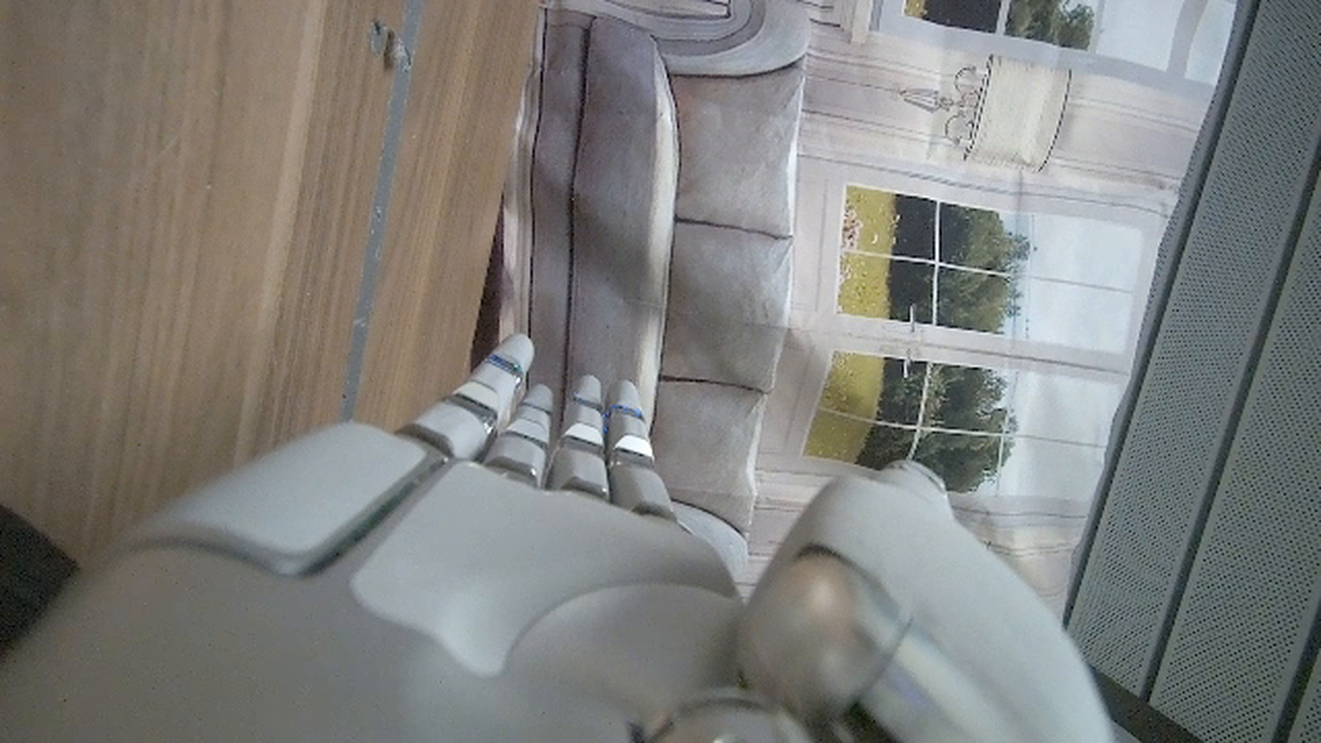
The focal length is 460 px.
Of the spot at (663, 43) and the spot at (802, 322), the spot at (802, 322) is higher.
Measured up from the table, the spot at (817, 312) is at 40.0 cm.
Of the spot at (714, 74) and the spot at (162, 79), the spot at (162, 79) is lower.
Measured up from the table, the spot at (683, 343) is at 25.5 cm.
